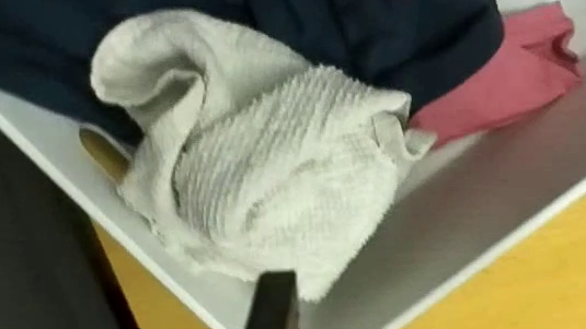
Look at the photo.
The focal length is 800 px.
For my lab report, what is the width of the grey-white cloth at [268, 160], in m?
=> 0.170 m
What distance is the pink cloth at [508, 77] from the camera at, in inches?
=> 19.4 in
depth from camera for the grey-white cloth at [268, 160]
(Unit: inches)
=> 16.5 in
